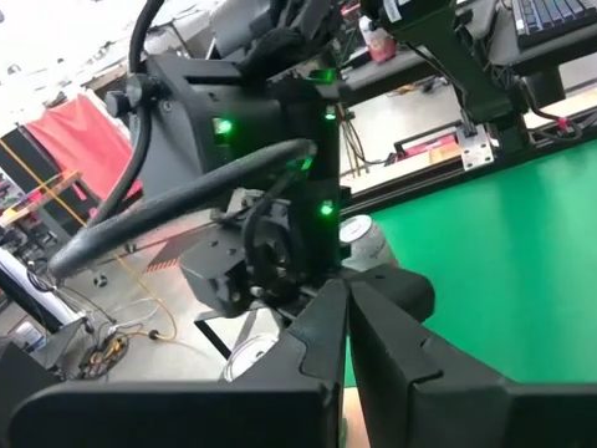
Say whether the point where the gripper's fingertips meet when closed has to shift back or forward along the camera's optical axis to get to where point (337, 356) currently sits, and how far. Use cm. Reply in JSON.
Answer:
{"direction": "back", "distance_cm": 4.5}

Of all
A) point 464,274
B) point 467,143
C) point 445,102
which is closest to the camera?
point 464,274

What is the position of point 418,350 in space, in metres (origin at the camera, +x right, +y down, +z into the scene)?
(0.020, 0.021, 0.067)

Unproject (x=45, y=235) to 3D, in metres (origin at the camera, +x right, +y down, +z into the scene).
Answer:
(-2.366, 0.110, 3.805)

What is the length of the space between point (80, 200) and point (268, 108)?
422.8 cm

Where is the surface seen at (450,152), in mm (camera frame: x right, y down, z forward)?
(294, -138, 769)

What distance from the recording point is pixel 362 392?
87 millimetres

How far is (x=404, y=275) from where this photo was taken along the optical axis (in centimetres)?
23.7

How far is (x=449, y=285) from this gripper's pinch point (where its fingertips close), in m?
0.445

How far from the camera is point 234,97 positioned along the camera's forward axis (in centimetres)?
20.2

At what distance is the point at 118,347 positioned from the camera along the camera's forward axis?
264.9 cm

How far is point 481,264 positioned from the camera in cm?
51.2

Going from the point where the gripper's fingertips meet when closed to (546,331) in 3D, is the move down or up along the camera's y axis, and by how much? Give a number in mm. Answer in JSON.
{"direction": "down", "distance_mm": 88}

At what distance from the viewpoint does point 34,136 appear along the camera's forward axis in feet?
15.011

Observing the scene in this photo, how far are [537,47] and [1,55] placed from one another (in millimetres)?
5612

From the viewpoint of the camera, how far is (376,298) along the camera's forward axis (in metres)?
0.092

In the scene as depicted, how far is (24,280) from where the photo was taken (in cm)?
293.6

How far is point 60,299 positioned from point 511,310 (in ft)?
11.342

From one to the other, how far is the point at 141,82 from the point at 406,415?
18.7cm

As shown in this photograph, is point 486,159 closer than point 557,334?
No

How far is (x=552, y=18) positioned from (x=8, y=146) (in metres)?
4.878

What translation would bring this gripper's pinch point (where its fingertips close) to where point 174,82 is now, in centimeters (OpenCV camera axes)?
(-7.0, -8.5, 7.8)

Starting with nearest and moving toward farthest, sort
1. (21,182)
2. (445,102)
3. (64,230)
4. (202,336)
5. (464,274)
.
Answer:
(464,274) < (202,336) < (445,102) < (64,230) < (21,182)

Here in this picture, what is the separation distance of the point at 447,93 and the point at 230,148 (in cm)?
350.5

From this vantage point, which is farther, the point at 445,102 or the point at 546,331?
the point at 445,102

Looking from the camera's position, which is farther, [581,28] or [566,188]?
[581,28]

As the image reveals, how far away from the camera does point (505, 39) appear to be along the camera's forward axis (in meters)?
0.940
